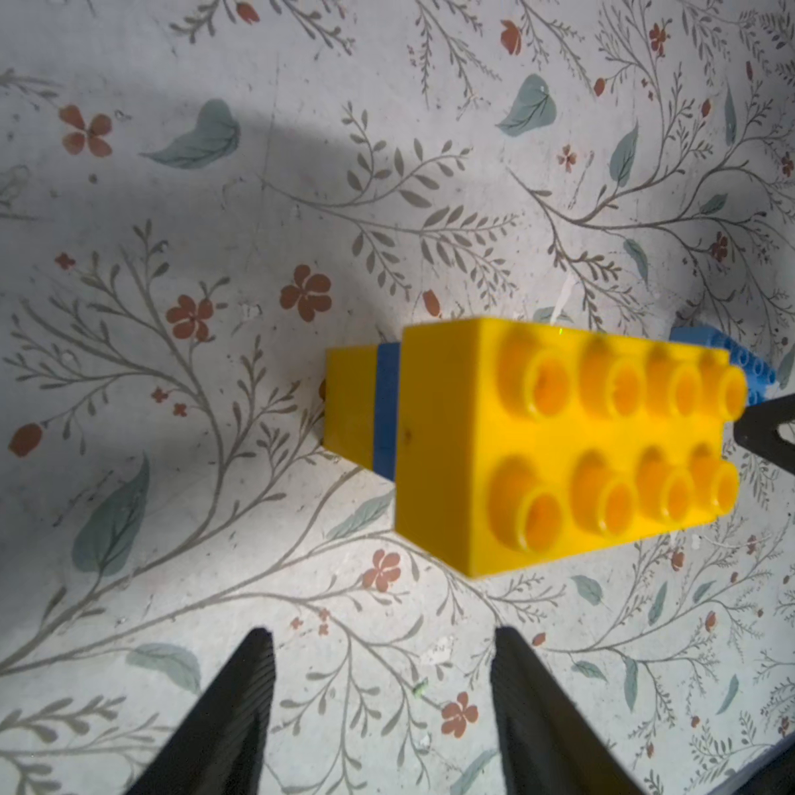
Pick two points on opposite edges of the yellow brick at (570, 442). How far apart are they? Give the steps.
Real size ≈ 3.0 cm
Edge pixels: (565, 557), (575, 330)
Apparent size = sqrt((575 - 565)^2 + (557 - 330)^2) = 227 px
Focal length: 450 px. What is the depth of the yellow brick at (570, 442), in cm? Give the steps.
Distance = focal length * real size / apparent size = 450 * 3.0 / 227 = 5.9 cm
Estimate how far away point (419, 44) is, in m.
0.157
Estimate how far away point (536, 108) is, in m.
0.183
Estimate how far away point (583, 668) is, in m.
0.218
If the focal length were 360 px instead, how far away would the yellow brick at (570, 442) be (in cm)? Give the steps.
Distance = focal length * real size / apparent size = 360 * 3.0 / 227 = 4.8 cm
